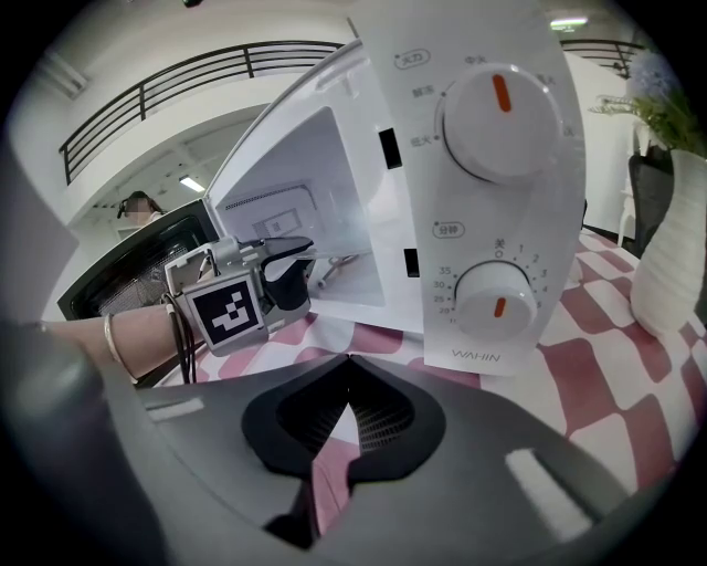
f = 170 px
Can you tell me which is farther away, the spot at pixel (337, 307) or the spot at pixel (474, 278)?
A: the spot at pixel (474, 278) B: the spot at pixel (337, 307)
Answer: B
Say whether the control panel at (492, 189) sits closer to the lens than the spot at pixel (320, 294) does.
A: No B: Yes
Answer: B
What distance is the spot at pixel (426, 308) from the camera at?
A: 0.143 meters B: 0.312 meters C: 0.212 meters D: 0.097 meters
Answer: D
